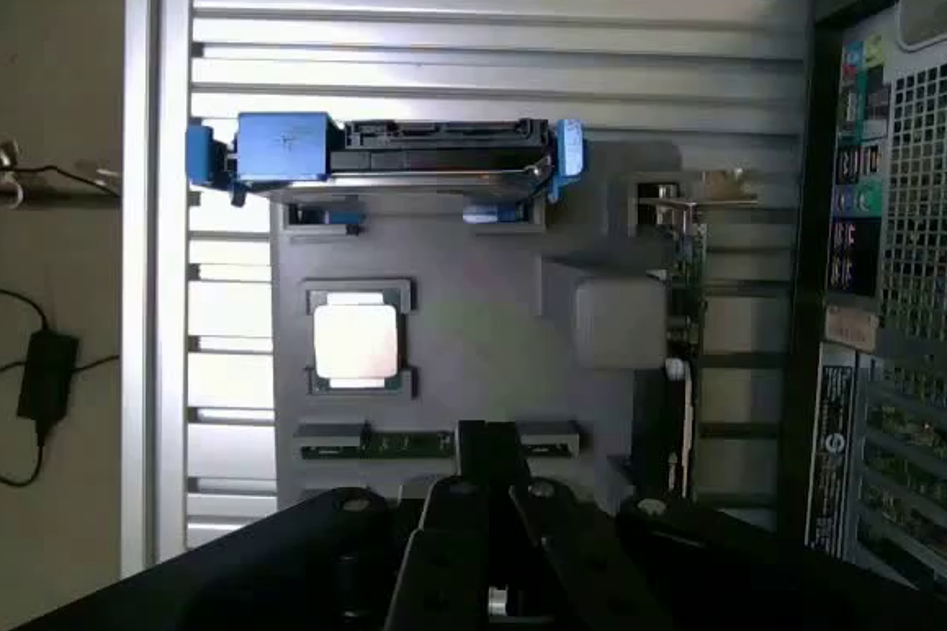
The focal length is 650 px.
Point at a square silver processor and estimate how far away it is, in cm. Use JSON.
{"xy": [355, 335], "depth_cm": 32.9}
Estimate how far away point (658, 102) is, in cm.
34.2
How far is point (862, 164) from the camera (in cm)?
30.0
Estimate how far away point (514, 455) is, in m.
0.133
